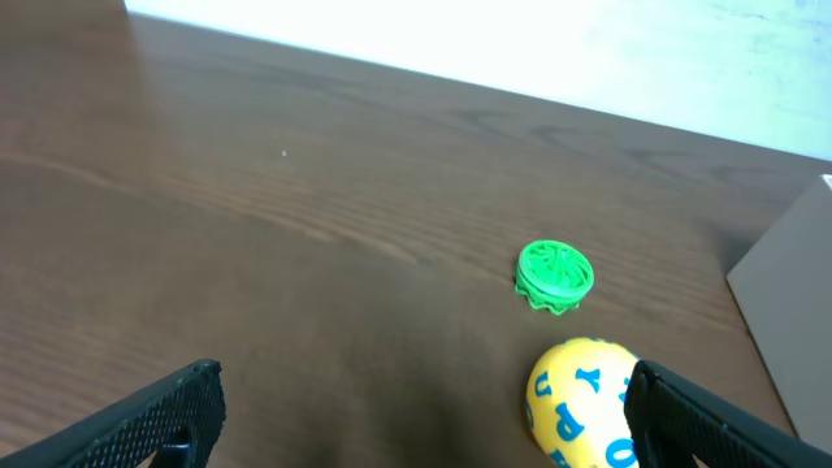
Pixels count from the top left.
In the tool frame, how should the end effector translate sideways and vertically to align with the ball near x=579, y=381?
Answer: right: 7.1 centimetres; down: 6.8 centimetres
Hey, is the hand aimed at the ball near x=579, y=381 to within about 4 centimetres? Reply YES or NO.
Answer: NO
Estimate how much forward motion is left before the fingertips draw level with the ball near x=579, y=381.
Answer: 6.8 centimetres
